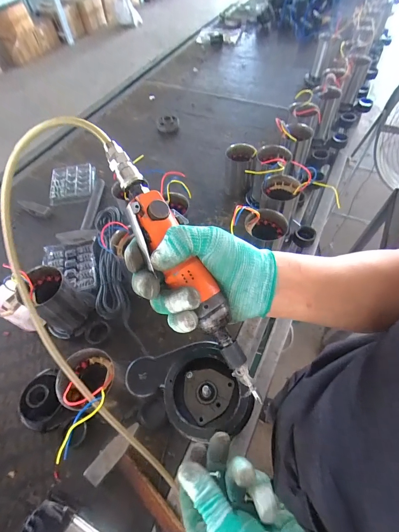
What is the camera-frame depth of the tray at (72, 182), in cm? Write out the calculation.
Opposite edges: (50, 184), (94, 184)
Physical span across the line of sight ≈ 15.3 cm
Span in pixels = 94 − 50 = 44 px
Focal length ≈ 280 px
Depth = focal length × physical span ÷ span in pixels = 280 × 15.3 ÷ 44 = 97.4 cm
